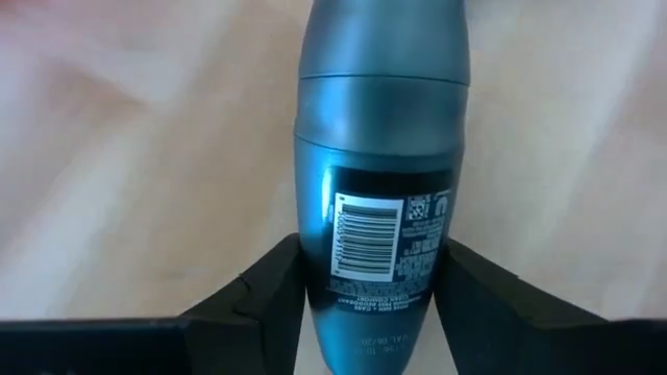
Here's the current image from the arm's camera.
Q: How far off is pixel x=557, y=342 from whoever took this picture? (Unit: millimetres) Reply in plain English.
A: I'd estimate 51 mm.
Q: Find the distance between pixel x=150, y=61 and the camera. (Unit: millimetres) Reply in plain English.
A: The depth is 109 mm.
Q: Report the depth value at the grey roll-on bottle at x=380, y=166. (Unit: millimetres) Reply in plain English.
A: Roughly 73 mm from the viewpoint.
